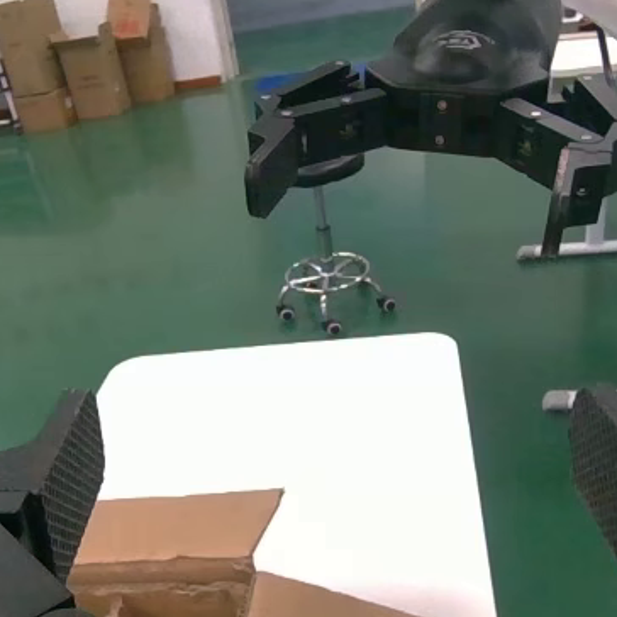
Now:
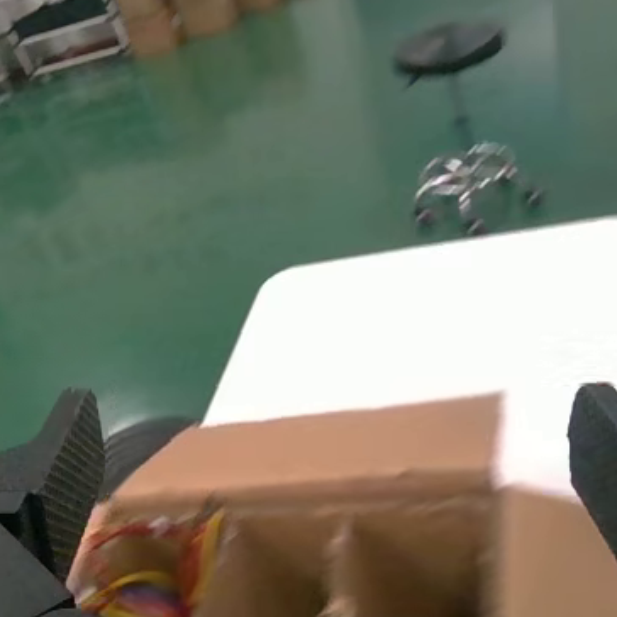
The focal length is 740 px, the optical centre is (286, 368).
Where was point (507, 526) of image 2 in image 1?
[249, 611]
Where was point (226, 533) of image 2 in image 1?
hidden
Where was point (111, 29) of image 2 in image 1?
[2, 102]
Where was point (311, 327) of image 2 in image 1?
[151, 415]
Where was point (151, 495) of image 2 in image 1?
out of view
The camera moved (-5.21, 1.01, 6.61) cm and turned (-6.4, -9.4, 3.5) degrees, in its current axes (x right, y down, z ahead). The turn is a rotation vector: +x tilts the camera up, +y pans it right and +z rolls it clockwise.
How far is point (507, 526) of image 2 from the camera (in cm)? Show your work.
Same point in image 1: (249, 611)
Lens distortion: small
Without the rotation = (249, 611) rotated by (6.4, 9.4, -3.5) degrees = (382, 522)
Disparity in x = 382 - 507 = -125 px
Pixels from centre = 382 - 286 = 96 px
Depth = (focal length · move right - pixels from centre · move ahead) / disparity = (740 · (-5.21) - 96 · 6.61) / (-125) = (-3855.4 - 634.56) / (-125) = -4489.96 / (-125) = 35.9 cm
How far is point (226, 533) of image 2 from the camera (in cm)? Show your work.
Same point in image 1: hidden, so can't triangulate
Estimated depth ≈ 45.4 cm
